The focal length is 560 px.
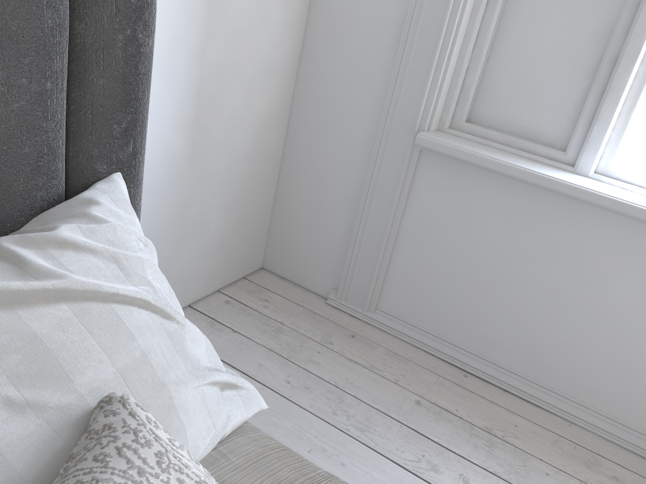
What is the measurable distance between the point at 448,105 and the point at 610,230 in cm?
69

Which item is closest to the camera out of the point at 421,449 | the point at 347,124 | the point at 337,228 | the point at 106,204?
the point at 106,204

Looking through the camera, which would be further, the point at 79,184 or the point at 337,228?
the point at 337,228

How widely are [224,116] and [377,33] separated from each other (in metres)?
0.63

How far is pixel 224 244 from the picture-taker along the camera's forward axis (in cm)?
224

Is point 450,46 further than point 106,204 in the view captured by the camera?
Yes

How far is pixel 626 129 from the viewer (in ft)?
5.88

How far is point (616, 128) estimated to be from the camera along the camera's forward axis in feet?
5.92

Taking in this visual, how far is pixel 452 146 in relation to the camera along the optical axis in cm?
190

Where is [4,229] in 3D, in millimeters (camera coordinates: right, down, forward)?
(-448, -15, 787)

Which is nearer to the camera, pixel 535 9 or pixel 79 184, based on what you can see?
pixel 79 184

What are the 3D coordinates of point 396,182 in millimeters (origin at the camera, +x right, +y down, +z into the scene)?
(277, -218, 2112)

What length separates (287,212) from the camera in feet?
7.96

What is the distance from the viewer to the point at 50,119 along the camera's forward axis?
787 millimetres

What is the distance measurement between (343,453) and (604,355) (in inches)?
38.4

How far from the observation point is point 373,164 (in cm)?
214

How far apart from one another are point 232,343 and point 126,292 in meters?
1.30

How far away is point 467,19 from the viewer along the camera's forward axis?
1.90 metres

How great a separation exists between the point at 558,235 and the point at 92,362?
162 centimetres

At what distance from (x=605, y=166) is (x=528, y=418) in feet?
2.97

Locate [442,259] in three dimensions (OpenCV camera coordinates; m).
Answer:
(0.45, 0.08, 2.12)

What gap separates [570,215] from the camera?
6.08 ft

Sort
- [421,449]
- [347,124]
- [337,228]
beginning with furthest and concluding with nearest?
1. [337,228]
2. [347,124]
3. [421,449]
